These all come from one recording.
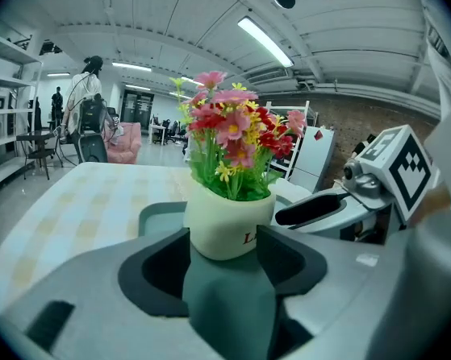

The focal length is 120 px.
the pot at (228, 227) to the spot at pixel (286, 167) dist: 2.55m
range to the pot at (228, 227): 0.12m
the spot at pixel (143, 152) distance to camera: 3.00m
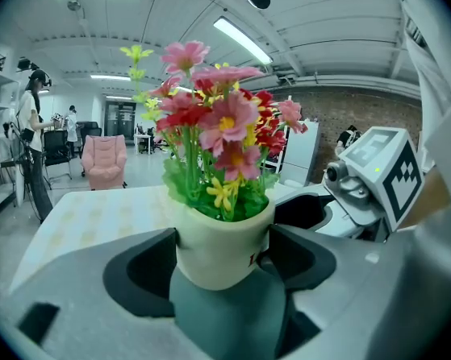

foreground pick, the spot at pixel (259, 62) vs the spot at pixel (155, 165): the spot at pixel (259, 62)
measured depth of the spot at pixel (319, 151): 2.13m
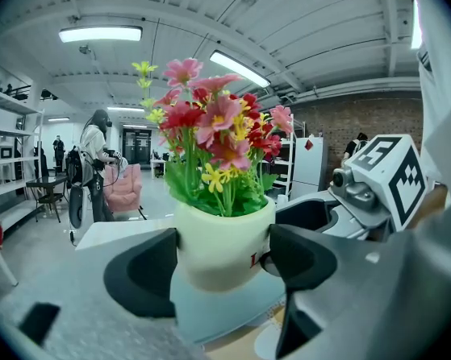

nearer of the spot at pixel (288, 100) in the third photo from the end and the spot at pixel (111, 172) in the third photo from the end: the spot at pixel (111, 172) in the third photo from the end
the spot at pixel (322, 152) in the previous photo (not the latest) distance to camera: 2.09m
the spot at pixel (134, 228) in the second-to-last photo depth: 0.18m
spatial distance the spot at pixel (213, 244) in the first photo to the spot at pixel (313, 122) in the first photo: 3.10m
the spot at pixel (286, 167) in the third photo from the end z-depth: 2.32m
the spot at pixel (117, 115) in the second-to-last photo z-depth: 3.90m
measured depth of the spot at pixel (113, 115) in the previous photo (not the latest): 3.79m
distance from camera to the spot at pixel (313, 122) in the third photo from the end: 2.16m
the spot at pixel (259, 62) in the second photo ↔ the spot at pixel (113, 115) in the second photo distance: 6.13m
